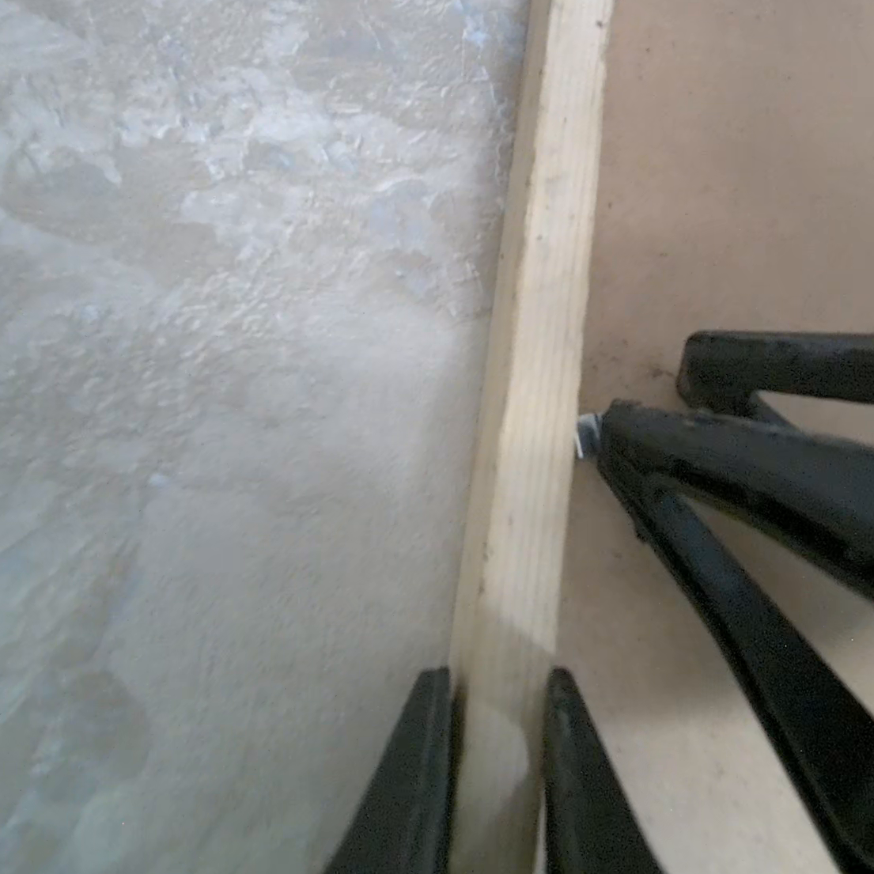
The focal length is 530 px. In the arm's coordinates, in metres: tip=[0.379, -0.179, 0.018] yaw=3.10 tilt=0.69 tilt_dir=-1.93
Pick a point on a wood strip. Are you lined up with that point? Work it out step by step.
Wood strip: pixel (520, 475)
Going straight down, the gripper lands at: (491, 705)
Gap right in the picture: about 0.003 m
Gap up in the picture: about 0.037 m
Picture right, in the arm's axes = (cos(yaw), sin(yaw)) = (cos(3.10), sin(3.10)) = (-0.999, 0.042)
Picture up, in the arm's axes = (-sin(yaw), cos(yaw)) = (-0.042, -0.999)
Move = gap right * picture right + gap up * picture up = 0.003 * (-0.999, 0.042) + 0.037 * (-0.042, -0.999) = (-0.005, -0.037) m
Goal = tip + move = (0.379, -0.179) + (-0.005, -0.037) = (0.374, -0.216) m
Length of the move = sqrt((-0.005)^2 + (-0.037)^2) = 0.037 m
Lined up (within 0.02 m)? 0.037 >= 0.02, so no
